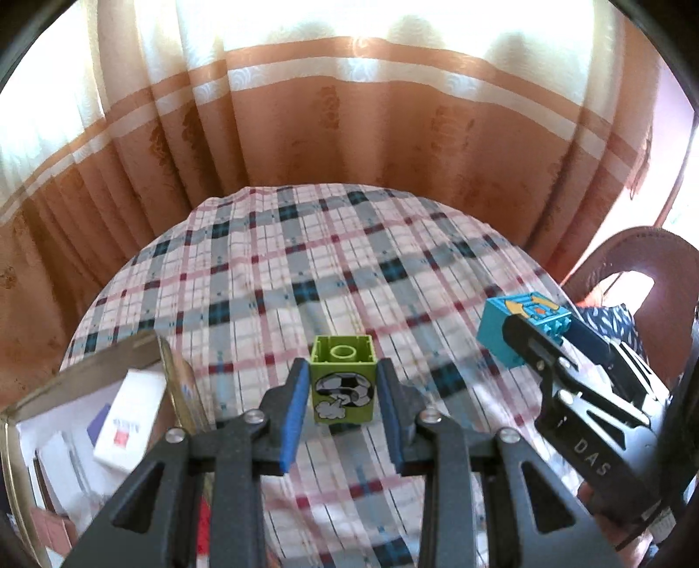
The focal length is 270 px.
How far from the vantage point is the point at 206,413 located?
16.5cm

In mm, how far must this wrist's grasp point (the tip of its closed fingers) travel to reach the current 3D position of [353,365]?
17

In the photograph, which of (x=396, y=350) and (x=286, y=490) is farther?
(x=396, y=350)

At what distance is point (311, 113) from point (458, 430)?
0.437 meters

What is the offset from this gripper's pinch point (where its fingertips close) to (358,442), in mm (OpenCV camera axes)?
(11, 60, 28)

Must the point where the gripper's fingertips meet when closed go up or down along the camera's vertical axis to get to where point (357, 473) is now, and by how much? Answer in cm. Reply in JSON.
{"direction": "down", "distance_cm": 7.8}

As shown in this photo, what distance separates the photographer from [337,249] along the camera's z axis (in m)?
0.255

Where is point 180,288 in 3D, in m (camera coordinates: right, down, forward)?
(-0.160, -0.010, 0.231)

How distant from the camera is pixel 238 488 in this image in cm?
4.7

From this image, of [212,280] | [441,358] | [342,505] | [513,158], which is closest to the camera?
[342,505]

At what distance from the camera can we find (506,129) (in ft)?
1.008

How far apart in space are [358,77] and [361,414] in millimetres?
345

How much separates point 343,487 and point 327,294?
153 millimetres

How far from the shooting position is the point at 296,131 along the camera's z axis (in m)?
0.360

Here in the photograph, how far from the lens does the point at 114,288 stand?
22.6cm

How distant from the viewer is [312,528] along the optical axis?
0.122 m

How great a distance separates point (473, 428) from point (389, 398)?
11.8 centimetres

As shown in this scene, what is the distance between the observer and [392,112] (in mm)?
311

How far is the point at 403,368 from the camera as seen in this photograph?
0.618 feet

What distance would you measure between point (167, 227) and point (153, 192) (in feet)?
0.306

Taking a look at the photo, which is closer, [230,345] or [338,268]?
[230,345]

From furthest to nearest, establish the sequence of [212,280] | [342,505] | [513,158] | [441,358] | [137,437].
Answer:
1. [513,158]
2. [212,280]
3. [441,358]
4. [342,505]
5. [137,437]

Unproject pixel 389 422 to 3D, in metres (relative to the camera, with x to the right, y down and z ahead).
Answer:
(0.016, 0.042, 0.083)

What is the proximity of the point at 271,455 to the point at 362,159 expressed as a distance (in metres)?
0.378

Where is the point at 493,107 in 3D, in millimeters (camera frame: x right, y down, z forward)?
(224, -283, 271)

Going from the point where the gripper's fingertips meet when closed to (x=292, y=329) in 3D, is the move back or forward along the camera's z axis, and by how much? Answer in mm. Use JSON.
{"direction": "forward", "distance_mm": 78}

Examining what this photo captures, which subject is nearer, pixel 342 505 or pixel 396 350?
pixel 342 505
